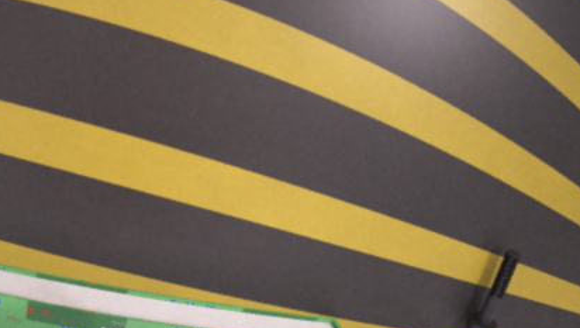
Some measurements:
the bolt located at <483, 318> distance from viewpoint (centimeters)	20
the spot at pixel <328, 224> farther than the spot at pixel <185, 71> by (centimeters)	3
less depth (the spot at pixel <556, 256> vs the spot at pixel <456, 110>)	spot at pixel <456, 110>
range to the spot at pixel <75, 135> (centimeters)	13
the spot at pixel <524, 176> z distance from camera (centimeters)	19
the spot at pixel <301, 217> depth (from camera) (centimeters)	16
